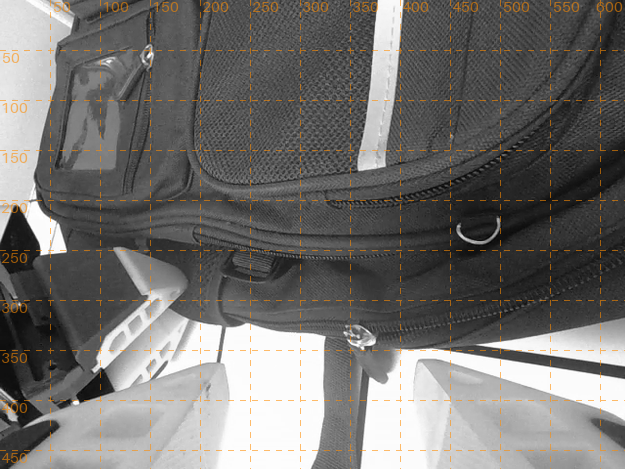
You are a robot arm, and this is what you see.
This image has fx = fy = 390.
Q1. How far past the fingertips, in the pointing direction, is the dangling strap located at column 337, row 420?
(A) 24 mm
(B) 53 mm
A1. B

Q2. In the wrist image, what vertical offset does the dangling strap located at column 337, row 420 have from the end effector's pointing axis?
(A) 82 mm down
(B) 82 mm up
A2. A

